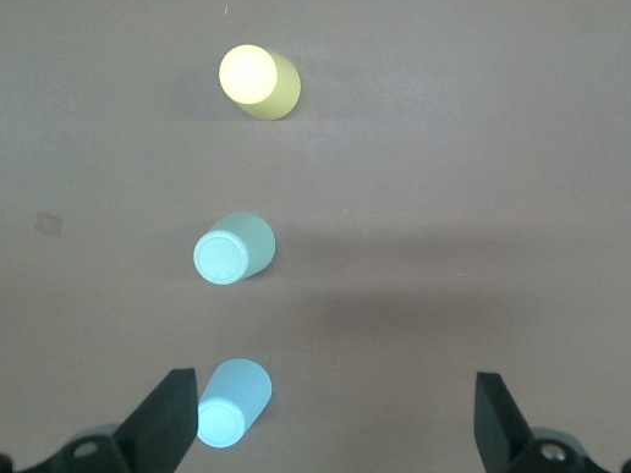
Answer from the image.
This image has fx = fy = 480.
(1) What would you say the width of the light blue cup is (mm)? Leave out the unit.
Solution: 66
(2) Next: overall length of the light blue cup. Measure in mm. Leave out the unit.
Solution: 102
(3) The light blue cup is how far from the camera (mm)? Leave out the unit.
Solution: 494
